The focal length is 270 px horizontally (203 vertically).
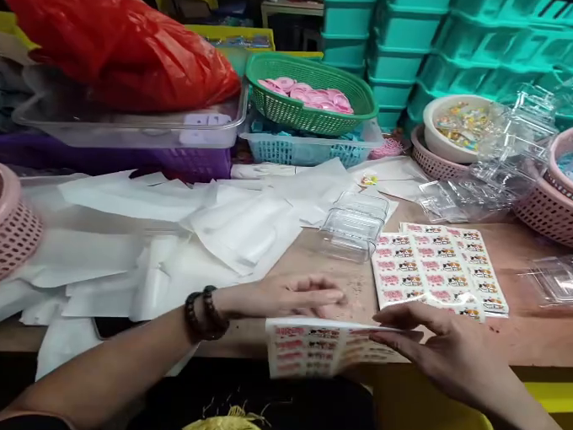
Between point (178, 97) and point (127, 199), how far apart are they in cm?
23.6

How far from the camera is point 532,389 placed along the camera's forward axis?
28.5 centimetres

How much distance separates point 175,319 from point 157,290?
0.141 metres

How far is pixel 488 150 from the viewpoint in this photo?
462mm

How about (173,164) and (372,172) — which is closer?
(173,164)

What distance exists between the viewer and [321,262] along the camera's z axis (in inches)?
17.56

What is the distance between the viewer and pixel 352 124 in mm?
520

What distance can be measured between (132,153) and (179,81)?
17.2 centimetres

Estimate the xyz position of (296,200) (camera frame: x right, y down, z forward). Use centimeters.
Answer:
(2.5, -3.7, 53.7)

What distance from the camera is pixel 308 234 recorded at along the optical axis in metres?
0.480

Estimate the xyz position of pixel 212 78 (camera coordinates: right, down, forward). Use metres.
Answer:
(-0.120, -0.304, 0.477)

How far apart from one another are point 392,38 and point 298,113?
0.311 meters

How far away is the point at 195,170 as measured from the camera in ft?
1.748

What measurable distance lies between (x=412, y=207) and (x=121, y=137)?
0.537 metres

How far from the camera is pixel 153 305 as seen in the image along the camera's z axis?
1.254 feet

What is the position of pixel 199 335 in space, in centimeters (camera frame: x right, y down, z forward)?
(-8.7, 16.5, 28.0)

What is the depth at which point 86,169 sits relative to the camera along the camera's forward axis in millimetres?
494

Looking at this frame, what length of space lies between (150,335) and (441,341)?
268 mm

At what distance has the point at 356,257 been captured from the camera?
17.79 inches
